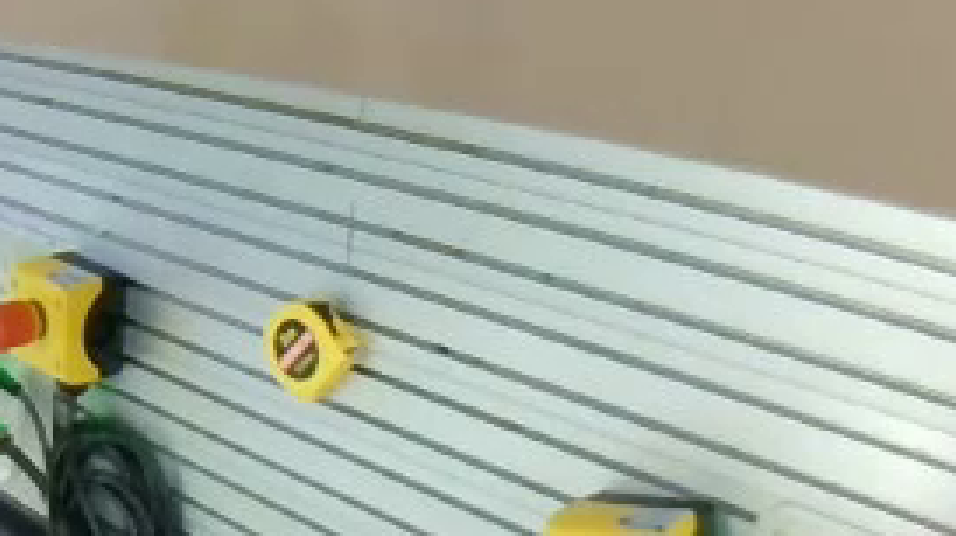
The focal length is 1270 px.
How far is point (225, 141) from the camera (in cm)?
83.5
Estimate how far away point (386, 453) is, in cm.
79.4
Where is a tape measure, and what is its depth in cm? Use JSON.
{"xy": [309, 338], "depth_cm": 78.6}
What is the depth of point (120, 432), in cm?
96.5
